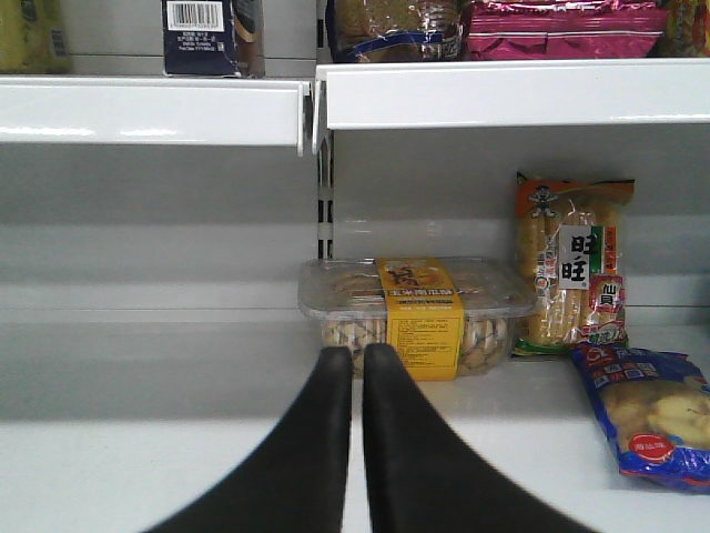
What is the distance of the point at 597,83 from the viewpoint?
26.6 cm

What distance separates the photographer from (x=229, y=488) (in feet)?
0.220

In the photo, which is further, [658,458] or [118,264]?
[118,264]

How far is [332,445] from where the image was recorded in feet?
0.255

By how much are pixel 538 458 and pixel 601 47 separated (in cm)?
31.6

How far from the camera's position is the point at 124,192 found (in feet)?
2.108

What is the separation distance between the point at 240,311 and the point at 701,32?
1.774 ft

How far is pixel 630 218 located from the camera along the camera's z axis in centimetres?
65.3

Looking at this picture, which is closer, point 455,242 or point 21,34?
point 21,34

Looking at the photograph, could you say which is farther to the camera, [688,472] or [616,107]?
[688,472]

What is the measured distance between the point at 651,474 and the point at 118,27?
63.9 centimetres

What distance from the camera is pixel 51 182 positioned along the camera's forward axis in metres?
0.638

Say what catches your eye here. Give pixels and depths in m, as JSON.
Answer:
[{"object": "blue snack bag", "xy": [648, 411], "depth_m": 0.456}, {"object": "rice-cracker pack", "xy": [570, 267], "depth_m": 0.602}, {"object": "yellow label", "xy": [419, 318], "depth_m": 0.519}]

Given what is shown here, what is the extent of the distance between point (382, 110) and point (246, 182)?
1.316ft

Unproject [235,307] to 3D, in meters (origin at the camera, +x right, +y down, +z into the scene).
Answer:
(-0.148, 0.072, 0.688)

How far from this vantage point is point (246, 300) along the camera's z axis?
686mm

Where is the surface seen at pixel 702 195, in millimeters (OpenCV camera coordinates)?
(406, -63, 645)

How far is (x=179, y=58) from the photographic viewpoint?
1.035ft
